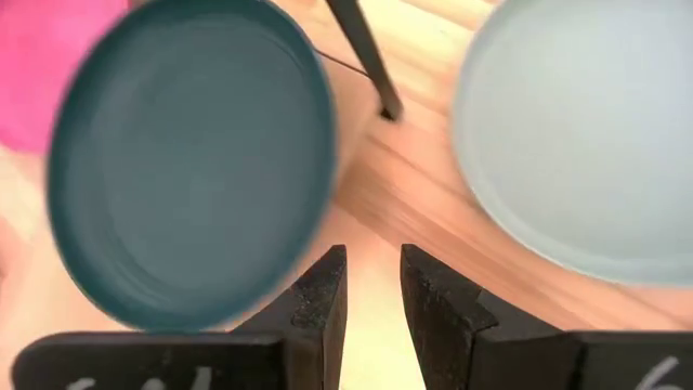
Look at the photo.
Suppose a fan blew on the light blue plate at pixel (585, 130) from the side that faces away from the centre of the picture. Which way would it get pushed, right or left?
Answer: Left.
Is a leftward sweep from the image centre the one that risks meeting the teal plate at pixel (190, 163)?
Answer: Yes.
